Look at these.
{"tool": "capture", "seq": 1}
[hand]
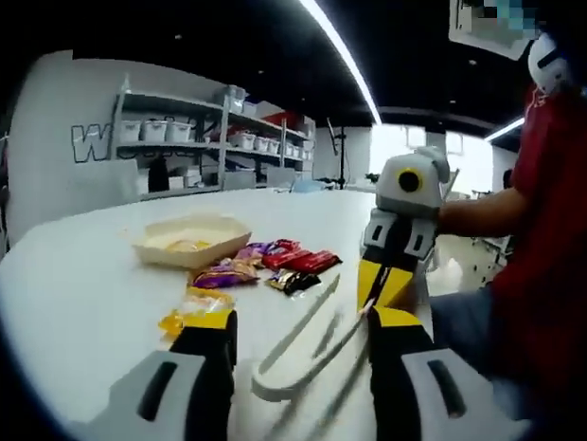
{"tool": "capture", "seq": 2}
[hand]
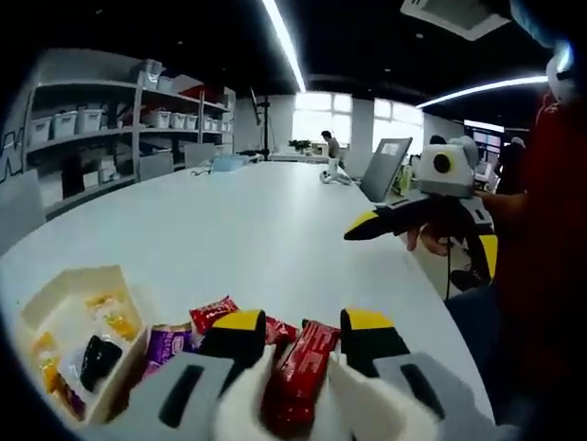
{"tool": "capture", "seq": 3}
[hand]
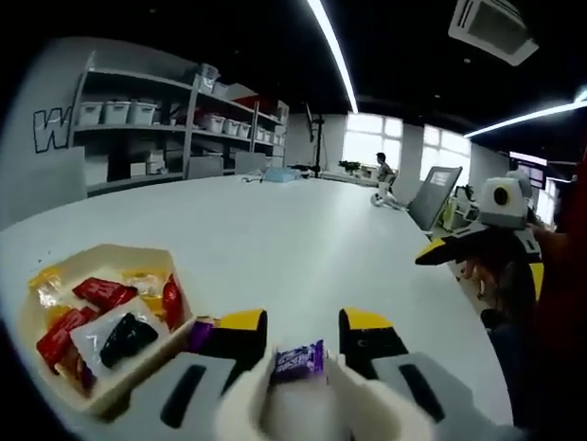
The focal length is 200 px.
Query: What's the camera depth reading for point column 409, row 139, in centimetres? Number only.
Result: 463.3
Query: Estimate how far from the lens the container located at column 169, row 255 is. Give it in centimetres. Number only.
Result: 18.0
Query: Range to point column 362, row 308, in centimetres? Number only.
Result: 18.2
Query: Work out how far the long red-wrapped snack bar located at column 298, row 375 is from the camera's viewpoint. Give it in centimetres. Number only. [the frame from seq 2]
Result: 9.9
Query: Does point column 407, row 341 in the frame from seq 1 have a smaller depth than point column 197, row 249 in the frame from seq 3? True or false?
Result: true
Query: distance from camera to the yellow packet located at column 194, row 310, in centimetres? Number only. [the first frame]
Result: 14.3
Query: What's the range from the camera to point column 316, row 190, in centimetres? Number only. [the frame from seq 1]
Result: 157.4
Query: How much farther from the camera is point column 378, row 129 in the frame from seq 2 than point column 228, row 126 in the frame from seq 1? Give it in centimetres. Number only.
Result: 175.3
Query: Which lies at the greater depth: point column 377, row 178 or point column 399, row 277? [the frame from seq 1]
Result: point column 377, row 178
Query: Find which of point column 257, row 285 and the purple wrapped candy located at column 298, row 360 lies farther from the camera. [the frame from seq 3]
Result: point column 257, row 285
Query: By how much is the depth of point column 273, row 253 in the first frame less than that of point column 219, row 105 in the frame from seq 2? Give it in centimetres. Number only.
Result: 307.2
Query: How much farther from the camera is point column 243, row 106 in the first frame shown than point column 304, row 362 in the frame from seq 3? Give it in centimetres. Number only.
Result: 266.9
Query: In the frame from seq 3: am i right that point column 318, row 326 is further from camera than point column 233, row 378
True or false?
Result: true
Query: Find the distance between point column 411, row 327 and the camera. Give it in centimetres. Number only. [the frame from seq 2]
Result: 14.4
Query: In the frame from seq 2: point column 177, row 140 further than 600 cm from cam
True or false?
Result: false
